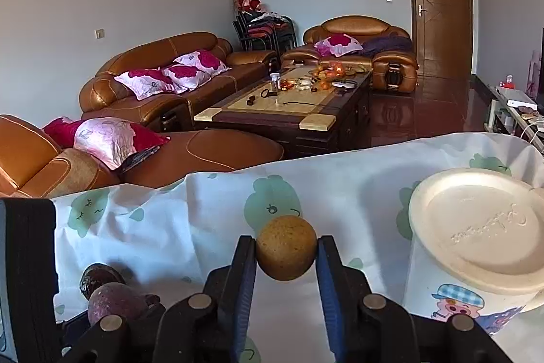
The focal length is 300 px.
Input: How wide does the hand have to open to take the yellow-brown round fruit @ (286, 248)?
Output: 26 millimeters
